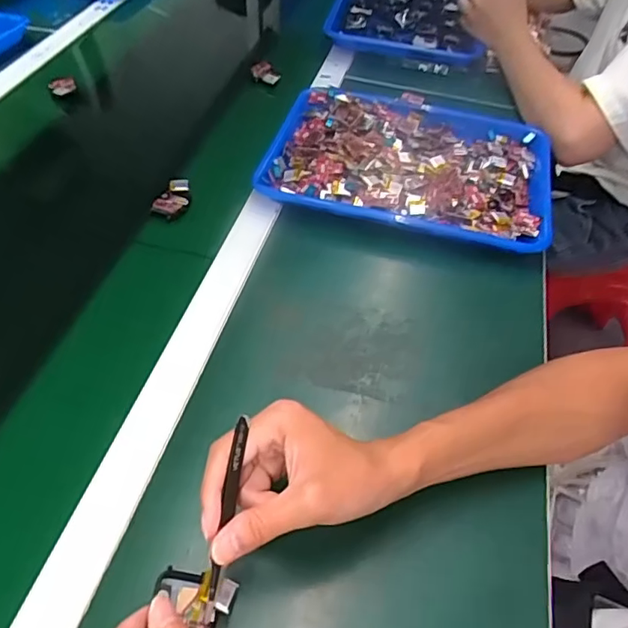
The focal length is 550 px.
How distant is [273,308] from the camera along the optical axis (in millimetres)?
529

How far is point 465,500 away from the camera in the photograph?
1.344 feet

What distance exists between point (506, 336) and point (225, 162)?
2.022ft

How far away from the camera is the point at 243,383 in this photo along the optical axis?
477 mm

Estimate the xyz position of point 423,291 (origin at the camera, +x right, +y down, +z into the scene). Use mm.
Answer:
(112, -23, 556)

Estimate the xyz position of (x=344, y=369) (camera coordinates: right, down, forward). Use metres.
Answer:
(0.027, 0.050, 0.491)

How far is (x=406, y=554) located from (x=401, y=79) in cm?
68.4

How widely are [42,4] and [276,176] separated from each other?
0.728 metres

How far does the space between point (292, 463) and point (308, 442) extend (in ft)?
0.053

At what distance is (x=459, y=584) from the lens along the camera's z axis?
1.270ft

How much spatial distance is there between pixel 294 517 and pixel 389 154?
481 millimetres

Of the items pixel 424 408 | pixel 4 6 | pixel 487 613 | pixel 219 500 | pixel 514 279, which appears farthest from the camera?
pixel 4 6

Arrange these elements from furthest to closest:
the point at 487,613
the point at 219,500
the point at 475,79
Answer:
the point at 475,79 > the point at 487,613 > the point at 219,500

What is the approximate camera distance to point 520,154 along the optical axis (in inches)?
27.17

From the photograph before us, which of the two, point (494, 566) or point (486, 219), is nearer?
point (494, 566)

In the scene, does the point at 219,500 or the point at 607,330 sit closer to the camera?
the point at 219,500

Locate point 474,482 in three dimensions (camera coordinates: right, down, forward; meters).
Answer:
(0.122, 0.128, 0.414)

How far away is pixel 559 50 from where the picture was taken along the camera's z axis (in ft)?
6.033

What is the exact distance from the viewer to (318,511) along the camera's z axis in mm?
324

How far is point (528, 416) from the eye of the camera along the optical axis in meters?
0.402

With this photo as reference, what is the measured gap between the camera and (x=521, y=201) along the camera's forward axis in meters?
0.640

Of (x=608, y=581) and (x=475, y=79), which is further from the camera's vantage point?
(x=475, y=79)

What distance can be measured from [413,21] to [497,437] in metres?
0.759
